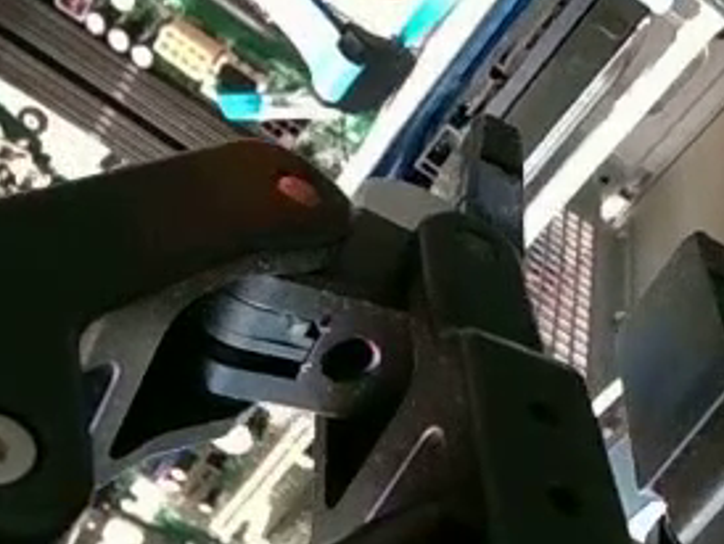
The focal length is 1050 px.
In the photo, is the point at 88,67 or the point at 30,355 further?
the point at 88,67

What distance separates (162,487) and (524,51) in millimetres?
346

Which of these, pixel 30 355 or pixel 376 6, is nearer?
pixel 30 355

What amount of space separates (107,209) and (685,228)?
0.266 metres

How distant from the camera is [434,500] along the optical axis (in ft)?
0.282

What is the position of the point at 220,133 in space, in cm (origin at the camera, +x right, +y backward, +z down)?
(-5.0, -39.6, -5.1)

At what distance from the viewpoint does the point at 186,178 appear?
0.104 meters

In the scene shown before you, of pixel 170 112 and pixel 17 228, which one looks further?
pixel 170 112

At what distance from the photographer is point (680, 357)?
13.9cm

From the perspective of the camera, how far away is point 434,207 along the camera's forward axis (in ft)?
0.419

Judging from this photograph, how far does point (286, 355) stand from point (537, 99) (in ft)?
0.428

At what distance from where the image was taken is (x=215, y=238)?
0.098m

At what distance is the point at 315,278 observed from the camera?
0.107 metres

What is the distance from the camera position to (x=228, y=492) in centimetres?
49.7

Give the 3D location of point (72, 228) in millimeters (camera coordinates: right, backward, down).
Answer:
(-24, -92, -4)

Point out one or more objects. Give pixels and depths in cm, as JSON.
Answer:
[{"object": "disk", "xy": [503, 25], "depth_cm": 22.3}]

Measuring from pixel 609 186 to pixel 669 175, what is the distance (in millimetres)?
26

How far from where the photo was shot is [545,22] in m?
0.217
